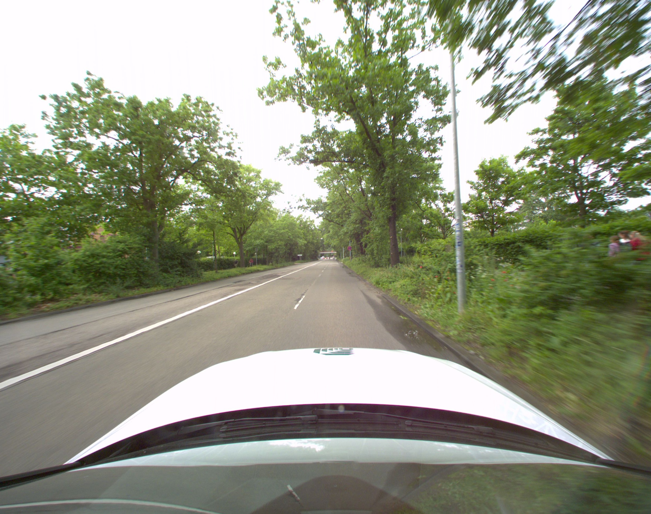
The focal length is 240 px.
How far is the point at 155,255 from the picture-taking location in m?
16.2

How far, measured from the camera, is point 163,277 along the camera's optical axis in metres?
15.6

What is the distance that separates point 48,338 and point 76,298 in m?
7.22

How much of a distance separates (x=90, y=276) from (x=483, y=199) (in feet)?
83.2

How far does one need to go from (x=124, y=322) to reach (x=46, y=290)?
259 inches

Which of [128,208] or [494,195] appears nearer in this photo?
[128,208]

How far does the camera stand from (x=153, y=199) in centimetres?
1514

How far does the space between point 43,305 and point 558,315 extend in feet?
50.7

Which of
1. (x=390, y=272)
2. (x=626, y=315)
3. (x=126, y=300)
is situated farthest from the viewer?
(x=126, y=300)

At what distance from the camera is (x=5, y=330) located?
21.1 ft

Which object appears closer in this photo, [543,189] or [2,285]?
[2,285]

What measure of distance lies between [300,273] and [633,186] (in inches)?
852

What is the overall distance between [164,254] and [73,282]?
639 centimetres

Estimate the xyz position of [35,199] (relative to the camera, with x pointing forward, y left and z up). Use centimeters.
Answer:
(1747, 2114, 396)

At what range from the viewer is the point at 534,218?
2586 inches

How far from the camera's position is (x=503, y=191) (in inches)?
782

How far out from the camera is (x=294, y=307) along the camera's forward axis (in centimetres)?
739

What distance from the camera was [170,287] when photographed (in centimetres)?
1551

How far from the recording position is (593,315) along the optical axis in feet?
9.39

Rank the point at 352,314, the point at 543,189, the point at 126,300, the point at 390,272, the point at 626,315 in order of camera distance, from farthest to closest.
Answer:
the point at 543,189 → the point at 126,300 → the point at 390,272 → the point at 352,314 → the point at 626,315

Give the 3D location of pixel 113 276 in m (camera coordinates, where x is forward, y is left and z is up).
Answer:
(12.64, 11.26, -1.09)

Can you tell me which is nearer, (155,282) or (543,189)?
(543,189)

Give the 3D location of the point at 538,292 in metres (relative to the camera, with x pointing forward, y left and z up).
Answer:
(3.52, -3.01, -0.53)
